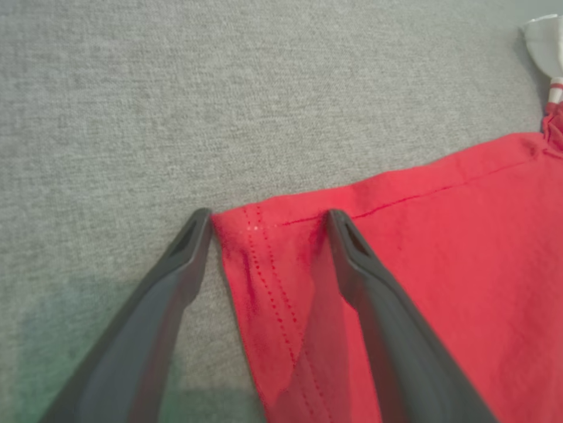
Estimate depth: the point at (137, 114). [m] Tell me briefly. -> About 0.086 m from the camera.
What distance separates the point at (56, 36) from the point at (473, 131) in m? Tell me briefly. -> 0.181 m
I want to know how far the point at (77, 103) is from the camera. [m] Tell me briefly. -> About 0.080 m.
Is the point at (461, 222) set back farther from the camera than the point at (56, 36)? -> Yes
